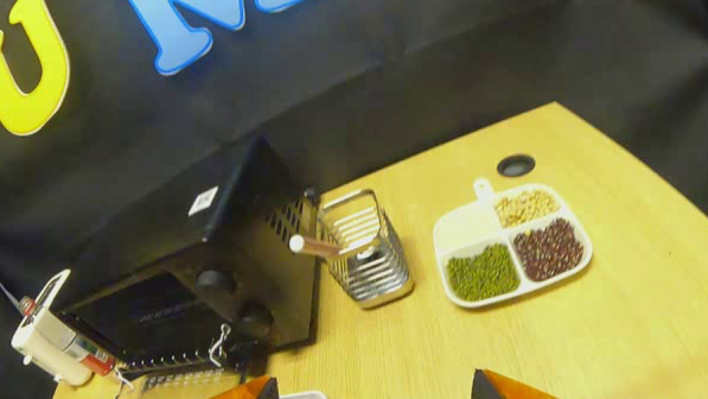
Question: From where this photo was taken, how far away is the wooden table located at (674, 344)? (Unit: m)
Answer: About 0.195 m.

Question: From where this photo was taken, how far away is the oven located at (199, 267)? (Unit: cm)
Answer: About 32.3 cm.

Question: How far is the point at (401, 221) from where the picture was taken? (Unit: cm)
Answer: About 50.6 cm.

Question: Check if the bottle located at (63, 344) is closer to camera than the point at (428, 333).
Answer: No.

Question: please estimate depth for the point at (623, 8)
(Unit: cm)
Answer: About 43.3 cm.

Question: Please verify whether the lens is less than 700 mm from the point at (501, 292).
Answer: Yes.

